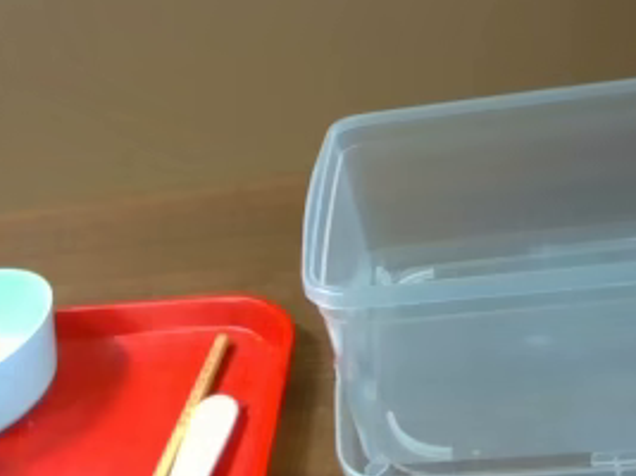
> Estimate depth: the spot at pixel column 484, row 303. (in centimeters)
That's 28.0 cm.
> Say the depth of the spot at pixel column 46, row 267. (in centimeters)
Maybe 56.9 cm.
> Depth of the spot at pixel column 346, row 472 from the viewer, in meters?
The camera is 0.341 m from the spot at pixel column 346, row 472.
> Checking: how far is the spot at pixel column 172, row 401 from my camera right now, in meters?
0.405 m or so.
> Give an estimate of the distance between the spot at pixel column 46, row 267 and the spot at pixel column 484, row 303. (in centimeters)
Roughly 38.7 cm.
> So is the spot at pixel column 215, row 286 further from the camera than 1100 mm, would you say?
nope
